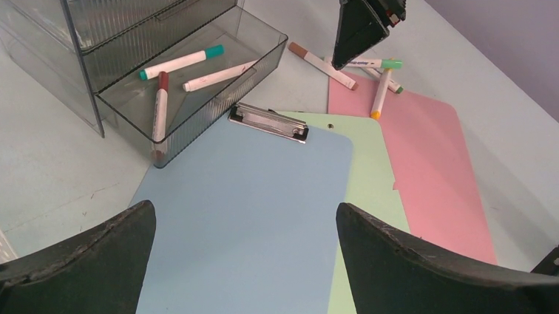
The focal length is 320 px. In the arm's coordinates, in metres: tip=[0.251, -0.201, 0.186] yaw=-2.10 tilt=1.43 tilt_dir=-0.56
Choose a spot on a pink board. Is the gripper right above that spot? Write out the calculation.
Pink board: at (424, 142)
Where the gripper would land: (205, 286)
Error right in the picture ≈ 0.299 m
Error up in the picture ≈ 0.210 m
Picture right, in the arm's axes = (cos(yaw), sin(yaw)) = (cos(-2.10), sin(-2.10)) = (-0.505, -0.863)
Picture up, in the arm's axes = (-sin(yaw), cos(yaw)) = (0.863, -0.505)
Move = error right × picture right + error up × picture up = 0.299 × (-0.505, -0.863) + 0.210 × (0.863, -0.505) = (0.030, -0.364) m
Goal = tip + move = (0.251, -0.201) + (0.030, -0.364) = (0.281, -0.565) m
Length of the move = √(0.030² + (-0.364)²) = 0.365 m
Lined up (within 0.02 m)? 0.365 ≥ 0.02, so no
